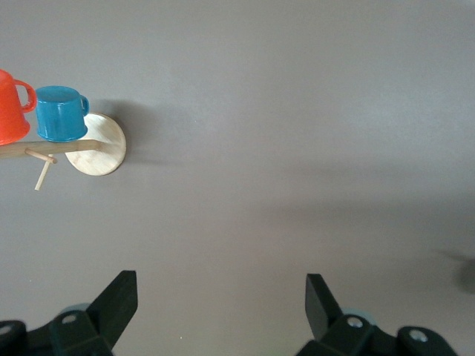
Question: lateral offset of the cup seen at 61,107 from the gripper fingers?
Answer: left by 0.263 meters

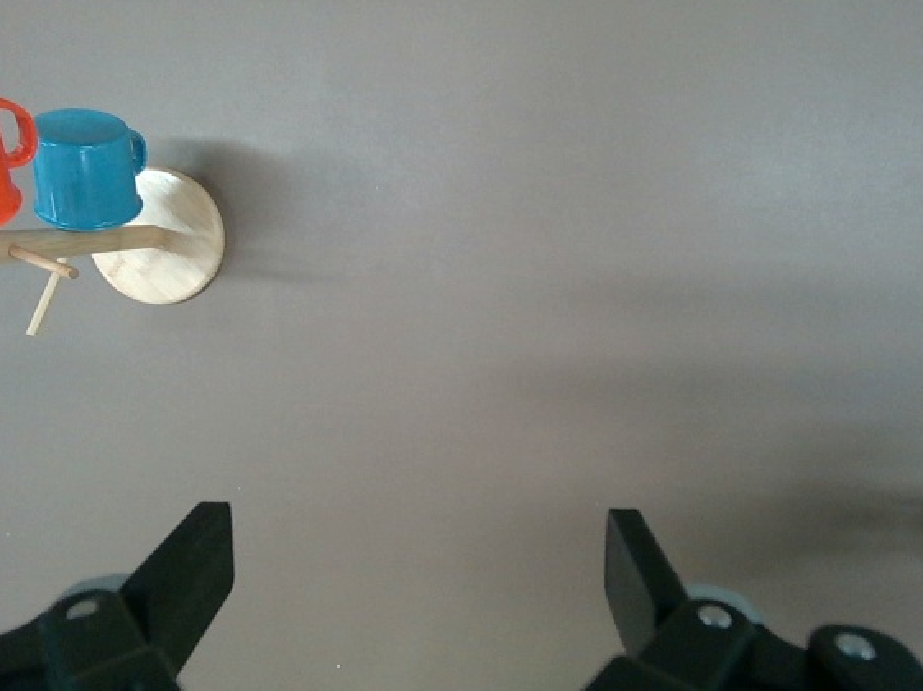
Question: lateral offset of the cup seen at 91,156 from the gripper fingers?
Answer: left by 0.250 meters

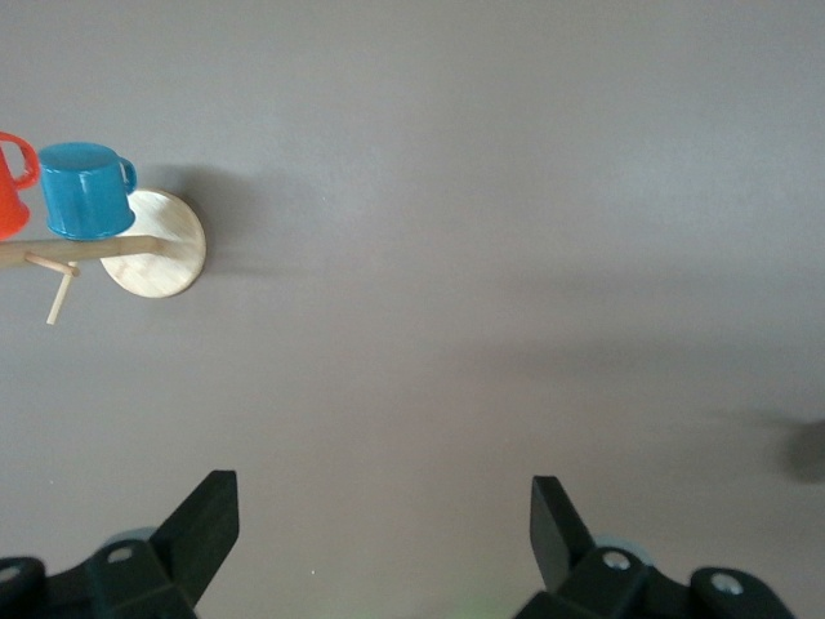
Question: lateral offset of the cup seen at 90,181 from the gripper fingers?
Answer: left by 0.279 meters

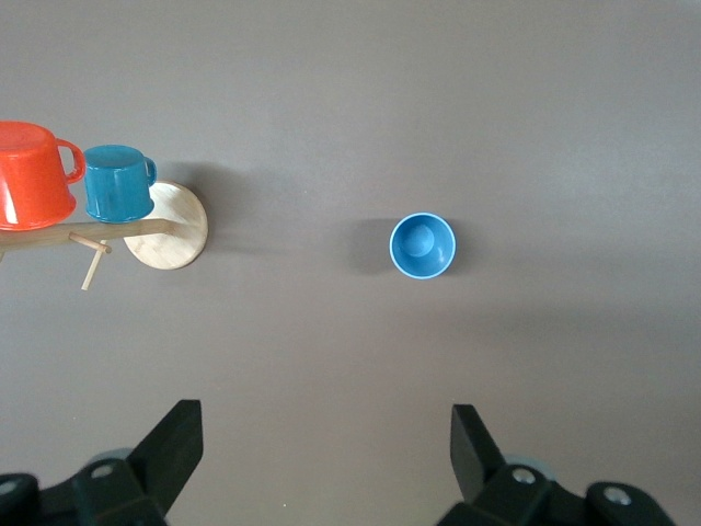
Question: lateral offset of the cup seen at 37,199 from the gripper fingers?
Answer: left by 0.253 meters

